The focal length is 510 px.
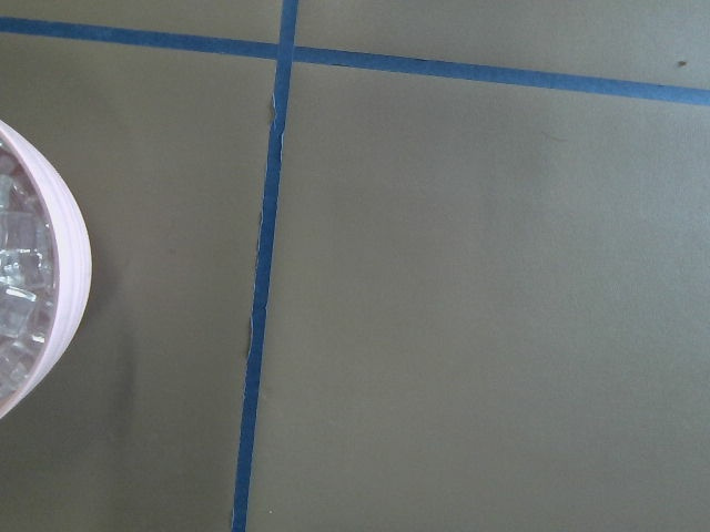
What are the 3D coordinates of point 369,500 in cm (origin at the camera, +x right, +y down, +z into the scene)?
(0.9, 16.5, 35.7)

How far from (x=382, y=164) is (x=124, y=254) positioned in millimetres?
184

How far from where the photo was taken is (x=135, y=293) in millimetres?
349

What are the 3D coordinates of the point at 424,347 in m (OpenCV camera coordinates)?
(0.046, 0.057, 0.351)

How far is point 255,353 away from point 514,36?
27.3 cm

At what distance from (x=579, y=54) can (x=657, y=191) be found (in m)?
0.10

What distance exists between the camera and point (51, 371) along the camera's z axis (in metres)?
0.35

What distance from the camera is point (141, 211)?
34.5cm

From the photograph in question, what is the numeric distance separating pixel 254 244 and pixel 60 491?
0.727ft

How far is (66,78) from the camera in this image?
34.0 centimetres

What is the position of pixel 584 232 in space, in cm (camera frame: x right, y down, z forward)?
(15.3, -2.2, 34.5)

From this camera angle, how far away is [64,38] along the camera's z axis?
339 mm

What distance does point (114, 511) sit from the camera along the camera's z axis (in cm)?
35.8

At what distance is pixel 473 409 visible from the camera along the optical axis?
353 mm

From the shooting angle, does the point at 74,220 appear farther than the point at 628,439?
No

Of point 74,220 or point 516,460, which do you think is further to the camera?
point 516,460

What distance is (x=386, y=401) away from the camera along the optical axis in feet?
1.16

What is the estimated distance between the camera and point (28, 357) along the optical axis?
0.29 metres

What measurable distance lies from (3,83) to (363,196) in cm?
25.2

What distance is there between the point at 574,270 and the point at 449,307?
0.09 meters
